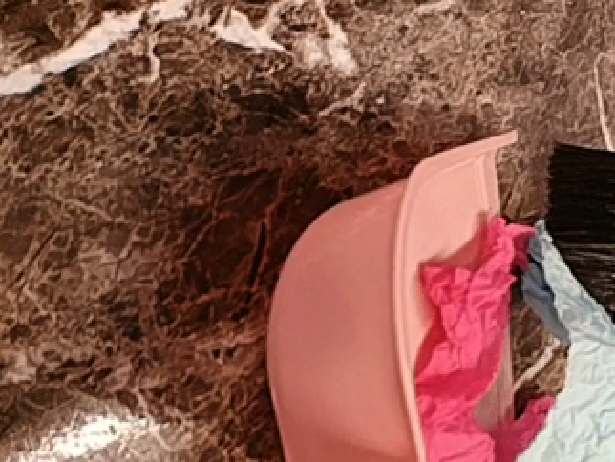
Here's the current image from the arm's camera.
**Question:** Of the surface at x=371, y=378 and the surface at x=314, y=193, which sits deeper in the scene?
**Answer:** the surface at x=314, y=193

**Question:** Checking: how far is the surface at x=348, y=407 from my camera right now? Measure in cm. Roughly is fine. Don't use digits.
**Answer:** twelve centimetres

**Question:** Tell me the distance from the camera to the surface at x=256, y=71. Measure in cm. Roughly is fine. Don't use digits.
**Answer:** seventeen centimetres

**Question:** What distance separates the surface at x=487, y=50 from the camera? Measure in cm. Roughly is fine. Don't use digits.
**Answer:** twenty-one centimetres

